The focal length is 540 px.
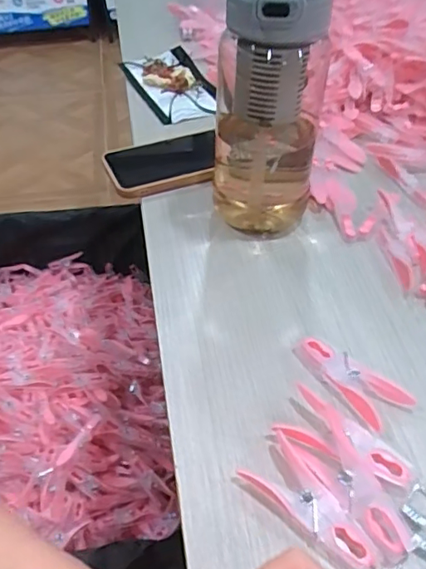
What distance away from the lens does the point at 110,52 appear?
2534mm

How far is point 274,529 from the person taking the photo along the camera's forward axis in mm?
291

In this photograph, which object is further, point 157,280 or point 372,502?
point 157,280

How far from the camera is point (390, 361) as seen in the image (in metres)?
0.376

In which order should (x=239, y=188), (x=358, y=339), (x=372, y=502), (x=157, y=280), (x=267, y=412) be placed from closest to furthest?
(x=372, y=502)
(x=267, y=412)
(x=358, y=339)
(x=157, y=280)
(x=239, y=188)

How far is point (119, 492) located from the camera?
0.695 m

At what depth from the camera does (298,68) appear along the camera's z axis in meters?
0.375

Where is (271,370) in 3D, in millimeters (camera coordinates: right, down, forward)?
(39, 58, 368)

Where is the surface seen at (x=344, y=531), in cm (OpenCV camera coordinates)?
(6.7, 12.6, 28.1)

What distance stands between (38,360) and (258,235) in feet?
1.516

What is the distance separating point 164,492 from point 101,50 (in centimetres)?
231.3

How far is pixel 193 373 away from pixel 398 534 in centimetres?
15.2

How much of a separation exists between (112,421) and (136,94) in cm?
42.0

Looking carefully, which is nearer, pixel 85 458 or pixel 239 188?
pixel 239 188

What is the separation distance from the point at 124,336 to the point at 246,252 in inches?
19.81

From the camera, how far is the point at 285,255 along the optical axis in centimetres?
44.8

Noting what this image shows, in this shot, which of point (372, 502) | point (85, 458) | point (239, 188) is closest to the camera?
point (372, 502)

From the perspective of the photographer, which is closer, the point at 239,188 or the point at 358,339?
the point at 358,339

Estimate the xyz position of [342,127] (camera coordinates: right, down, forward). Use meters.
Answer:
(0.131, -0.160, 0.557)

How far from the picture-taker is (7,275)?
1.093 metres

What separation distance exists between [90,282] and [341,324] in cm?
71.4

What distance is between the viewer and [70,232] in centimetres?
105.4

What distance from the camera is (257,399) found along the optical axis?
352mm
